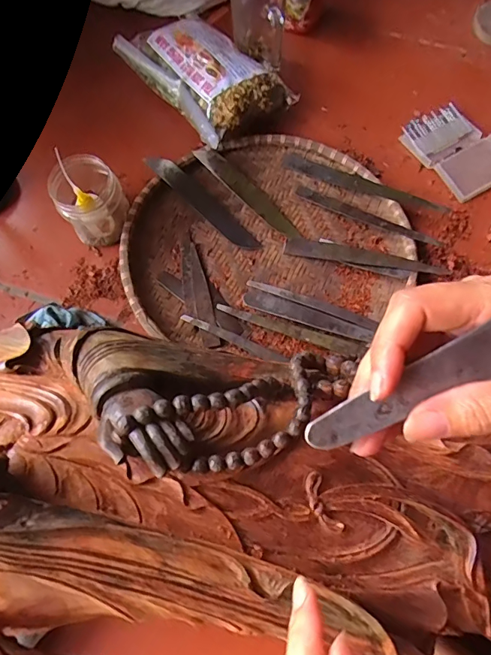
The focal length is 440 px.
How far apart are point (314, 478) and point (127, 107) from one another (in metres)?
0.66

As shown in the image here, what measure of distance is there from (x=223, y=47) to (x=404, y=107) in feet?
0.89

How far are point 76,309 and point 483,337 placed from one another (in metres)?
0.43

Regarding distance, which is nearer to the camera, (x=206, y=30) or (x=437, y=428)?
(x=437, y=428)

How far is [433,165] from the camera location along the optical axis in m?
0.59

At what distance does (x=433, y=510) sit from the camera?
9.63 inches

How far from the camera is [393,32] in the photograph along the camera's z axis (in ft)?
2.33

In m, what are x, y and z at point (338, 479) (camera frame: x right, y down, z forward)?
(0.052, 0.085, 0.246)

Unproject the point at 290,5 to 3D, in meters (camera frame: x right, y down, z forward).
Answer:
(0.068, -0.493, 0.675)

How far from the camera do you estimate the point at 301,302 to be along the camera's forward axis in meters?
0.51

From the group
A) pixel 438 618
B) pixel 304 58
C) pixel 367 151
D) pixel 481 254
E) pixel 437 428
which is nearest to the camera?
pixel 437 428

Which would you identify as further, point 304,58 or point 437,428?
point 304,58

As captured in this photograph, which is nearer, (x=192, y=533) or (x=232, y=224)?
(x=192, y=533)

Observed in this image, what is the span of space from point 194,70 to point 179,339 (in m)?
0.36

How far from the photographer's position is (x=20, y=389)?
0.836ft

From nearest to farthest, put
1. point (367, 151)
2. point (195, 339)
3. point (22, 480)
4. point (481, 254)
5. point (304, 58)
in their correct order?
point (22, 480) → point (195, 339) → point (481, 254) → point (367, 151) → point (304, 58)

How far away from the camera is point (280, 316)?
1.653 feet

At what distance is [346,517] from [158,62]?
2.029ft

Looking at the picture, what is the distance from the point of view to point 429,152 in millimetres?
609

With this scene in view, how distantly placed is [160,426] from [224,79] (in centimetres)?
50.8

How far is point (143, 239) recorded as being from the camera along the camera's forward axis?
0.54 m

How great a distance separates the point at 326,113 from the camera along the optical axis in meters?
0.64

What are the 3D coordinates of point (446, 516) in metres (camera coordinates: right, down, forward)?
(0.111, 0.104, 0.243)
